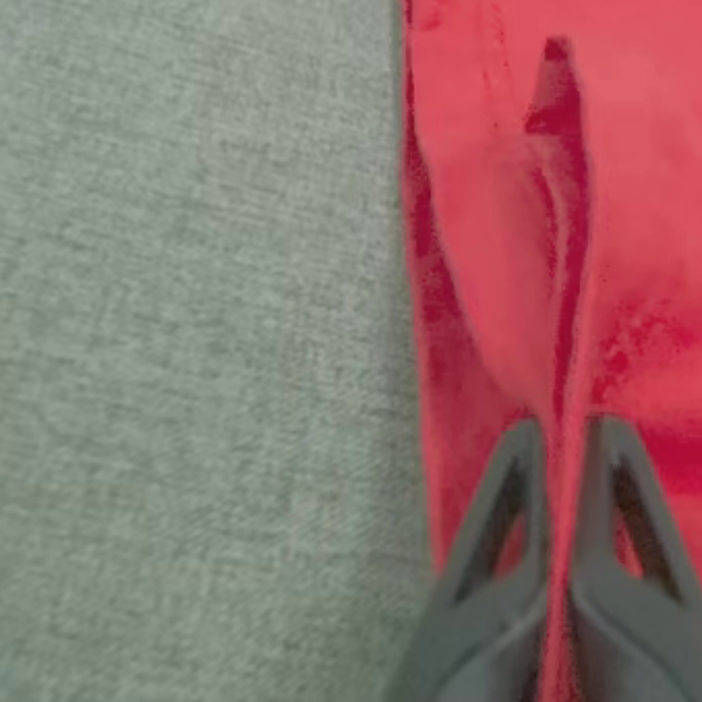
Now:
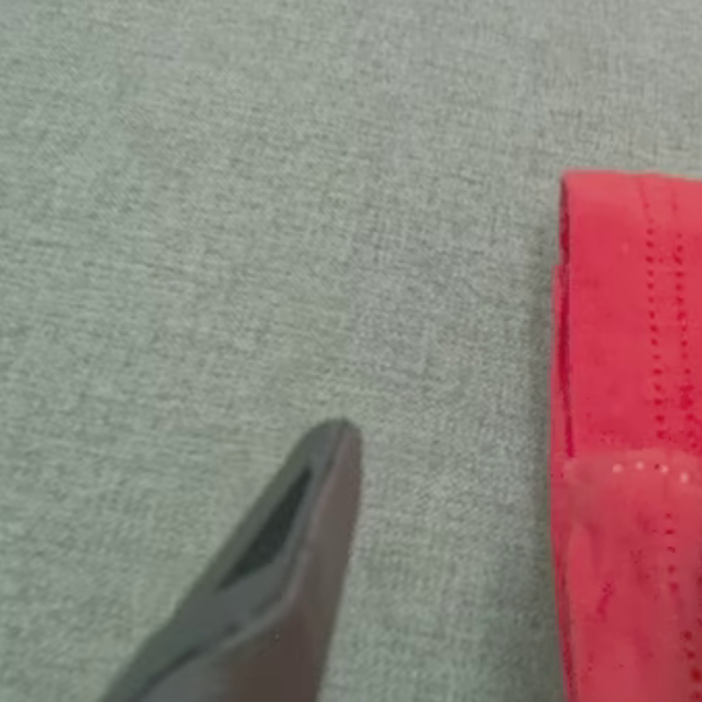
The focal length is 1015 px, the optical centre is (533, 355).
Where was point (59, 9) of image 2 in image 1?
out of view
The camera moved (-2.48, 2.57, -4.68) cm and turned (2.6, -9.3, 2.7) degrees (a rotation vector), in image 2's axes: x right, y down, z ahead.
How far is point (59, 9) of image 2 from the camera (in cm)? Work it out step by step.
In image 1: out of view, so can't triangulate
Estimated depth ~ 19.4 cm
